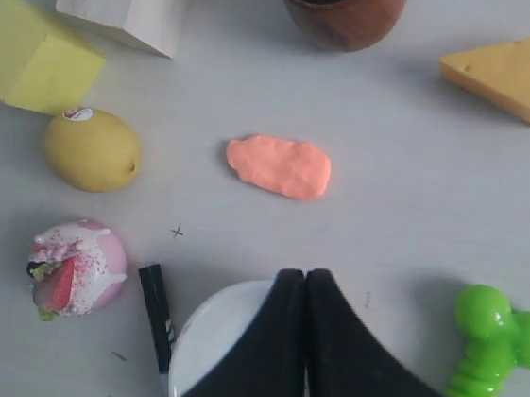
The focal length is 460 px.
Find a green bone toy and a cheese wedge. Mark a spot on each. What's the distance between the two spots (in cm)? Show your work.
Green bone toy: pixel (506, 339), depth: about 25.9 cm
Cheese wedge: pixel (520, 75), depth: about 25.9 cm
Offset across the image: about 14.6 cm
Depth offset = 25.9 - 25.9 = 0.0 cm
Total distance = sqrt(offset across the image^2 + depth offset^2) = sqrt(14.6^2 + 0.0^2) = 14.6 cm
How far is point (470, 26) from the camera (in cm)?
30.0
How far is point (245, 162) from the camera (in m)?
0.329
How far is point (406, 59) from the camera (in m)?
0.311
